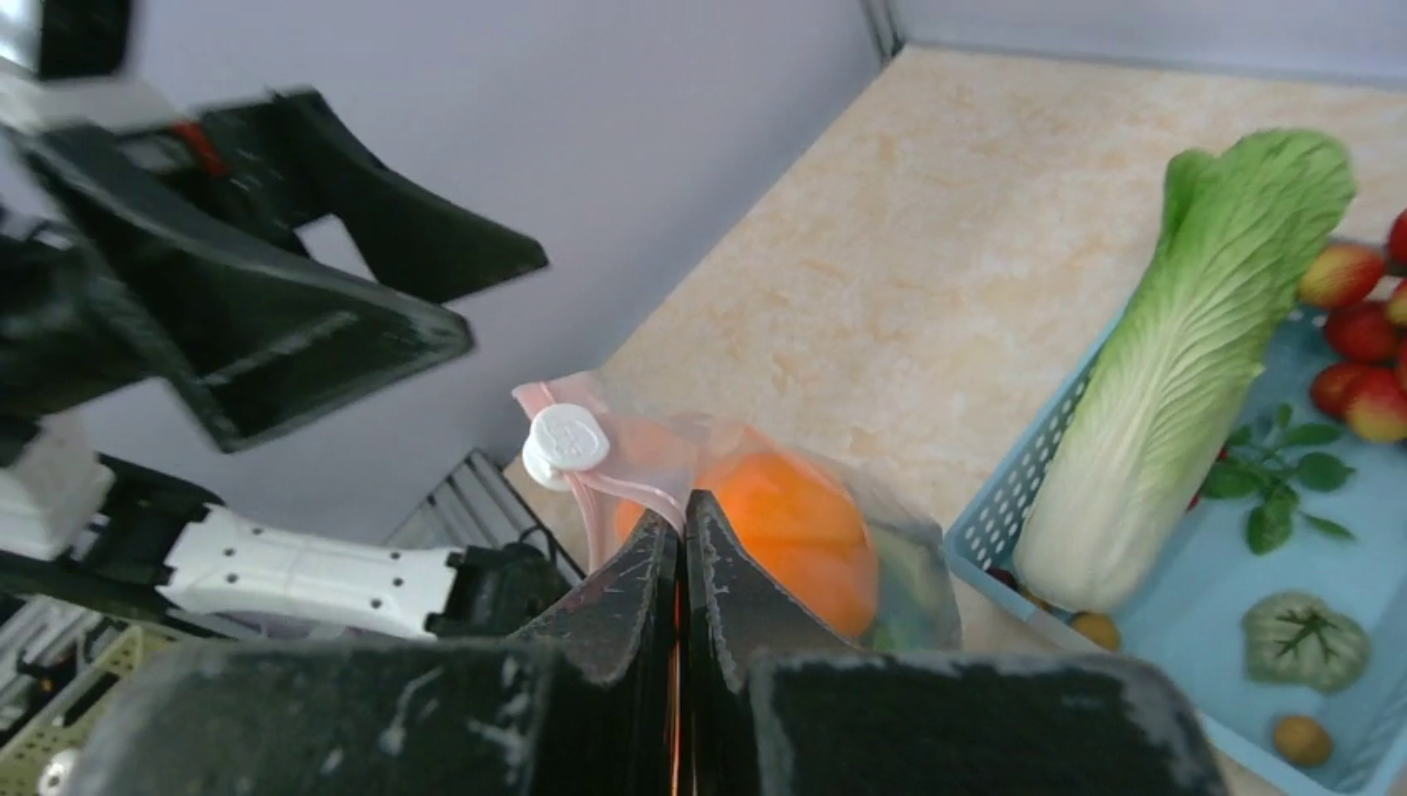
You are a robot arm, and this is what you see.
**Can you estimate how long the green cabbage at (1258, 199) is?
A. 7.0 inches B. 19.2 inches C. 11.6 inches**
C. 11.6 inches

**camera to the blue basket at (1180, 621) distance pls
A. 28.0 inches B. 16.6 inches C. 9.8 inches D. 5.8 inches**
B. 16.6 inches

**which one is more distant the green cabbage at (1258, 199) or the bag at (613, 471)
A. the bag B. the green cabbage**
B. the green cabbage

